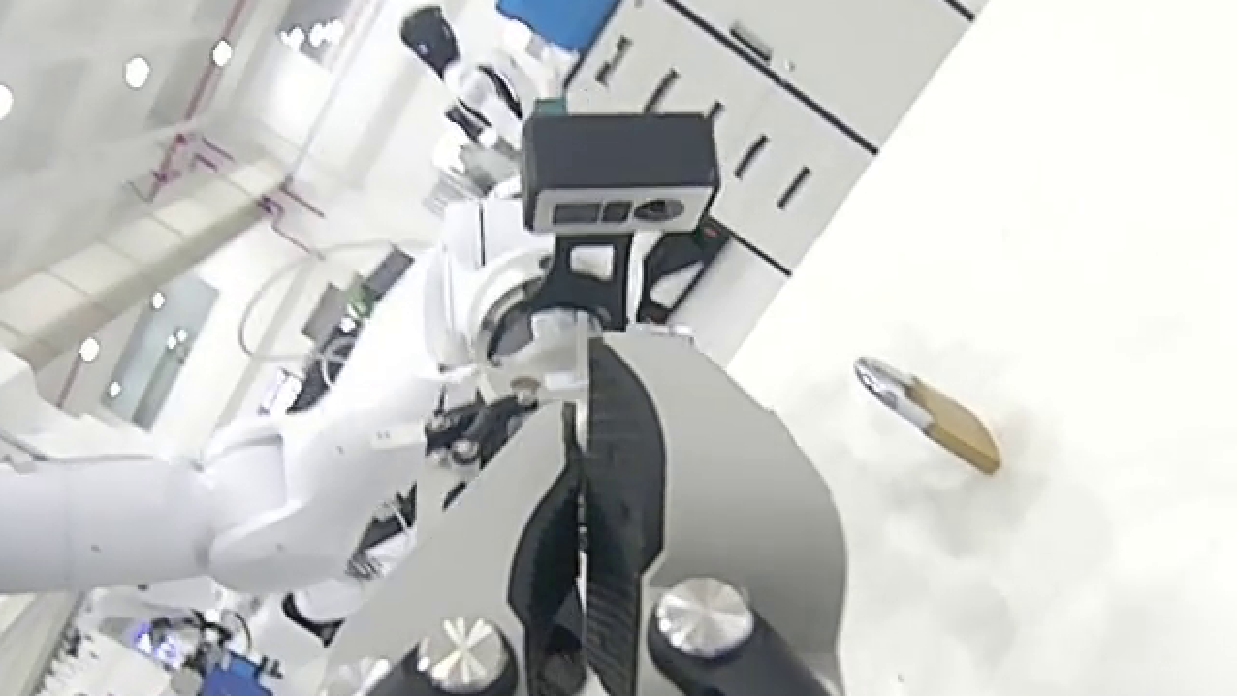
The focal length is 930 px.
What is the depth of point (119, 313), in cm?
616.2
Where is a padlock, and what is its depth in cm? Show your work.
Pixel: (933, 419)
Edges: (858, 361), (1001, 461)
Apparent size = √((1001 − 858)² + (461 − 361)²) = 174 px
Physical size ≈ 6.7 cm
Distance = focal length × physical size ÷ apparent size = 930 × 6.7 ÷ 174 = 35.8 cm
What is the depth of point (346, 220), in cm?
643.1
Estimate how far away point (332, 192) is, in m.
6.402
